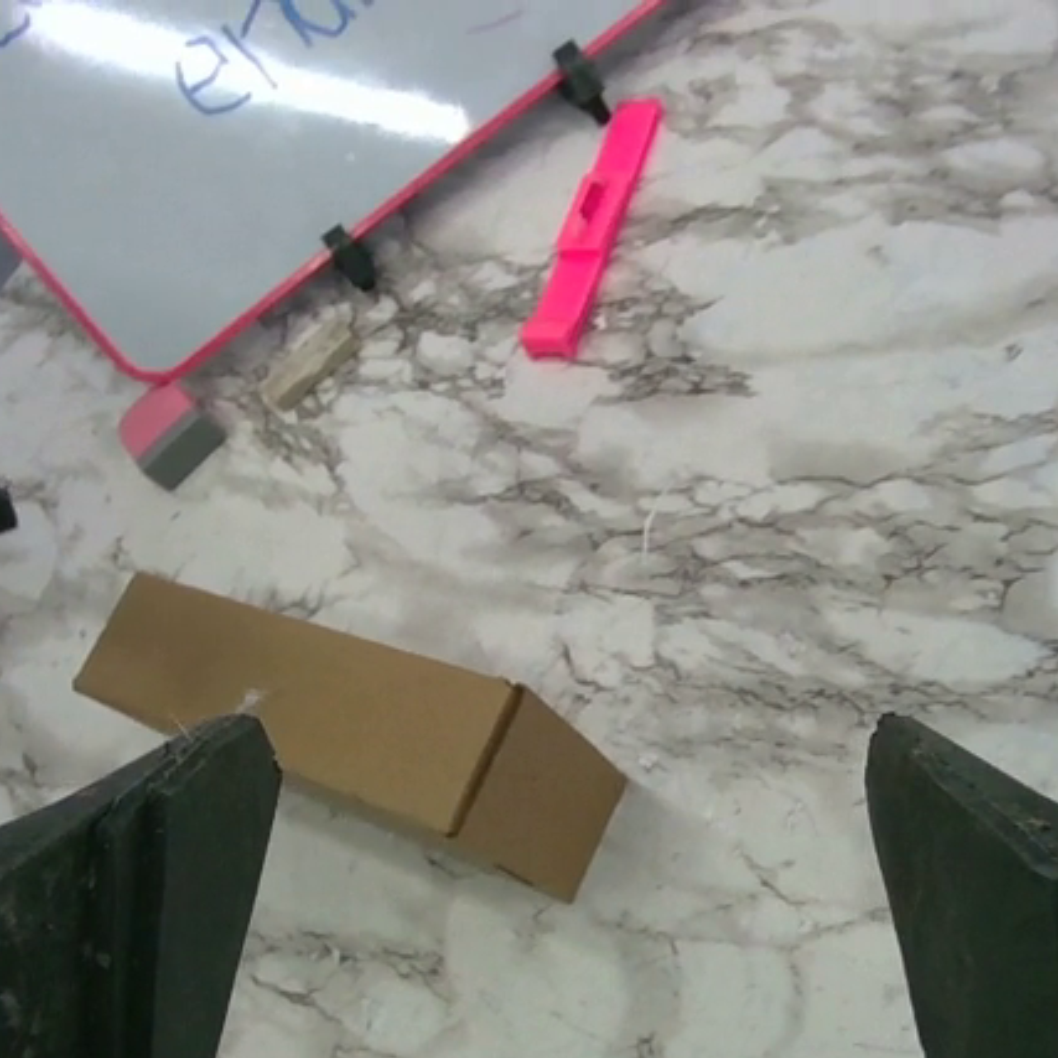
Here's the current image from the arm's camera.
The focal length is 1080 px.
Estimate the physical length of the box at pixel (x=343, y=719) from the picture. 20.0 centimetres
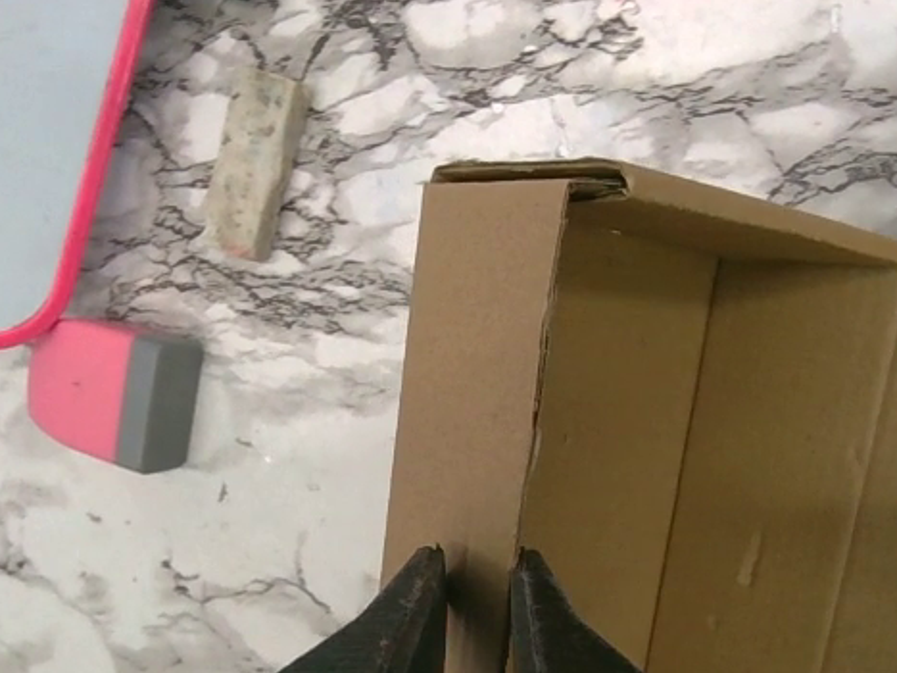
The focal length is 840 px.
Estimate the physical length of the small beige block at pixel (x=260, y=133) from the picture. 5.4 centimetres
